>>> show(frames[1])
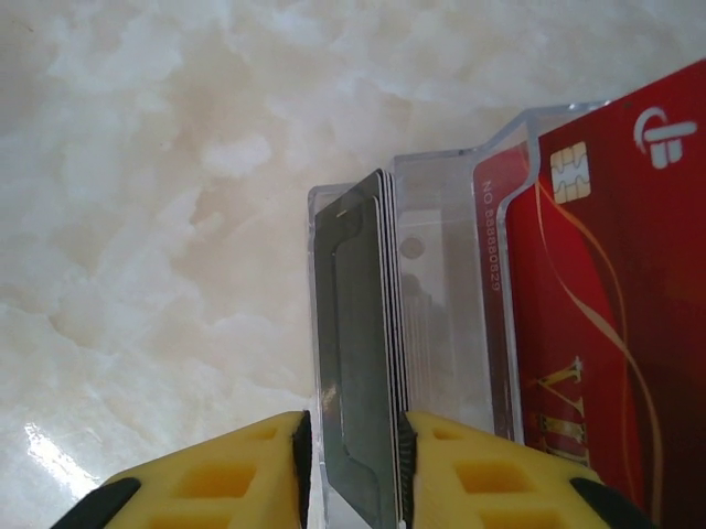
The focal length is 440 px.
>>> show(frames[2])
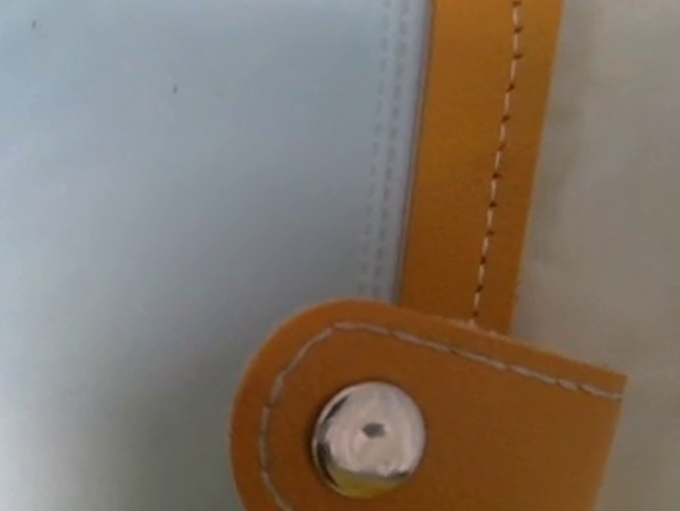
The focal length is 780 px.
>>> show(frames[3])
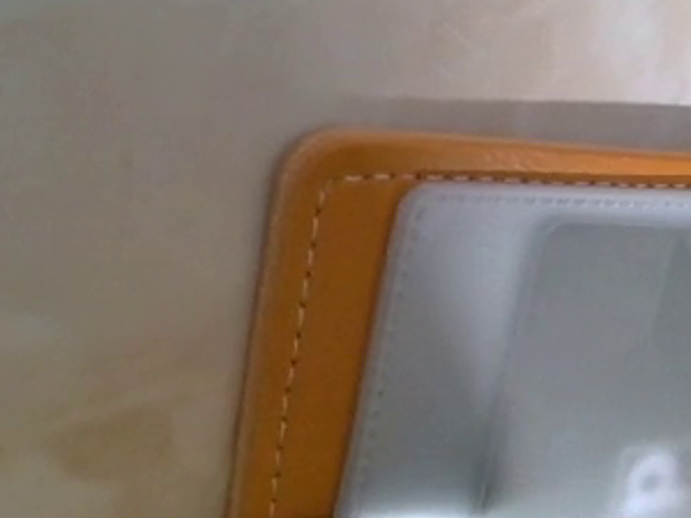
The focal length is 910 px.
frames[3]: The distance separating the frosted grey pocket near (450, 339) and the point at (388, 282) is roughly 1.0 cm.
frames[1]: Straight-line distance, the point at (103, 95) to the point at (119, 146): 2.2 cm.
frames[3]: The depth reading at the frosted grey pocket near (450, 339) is 9.0 cm.
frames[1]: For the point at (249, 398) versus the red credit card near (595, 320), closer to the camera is the red credit card near (595, 320).
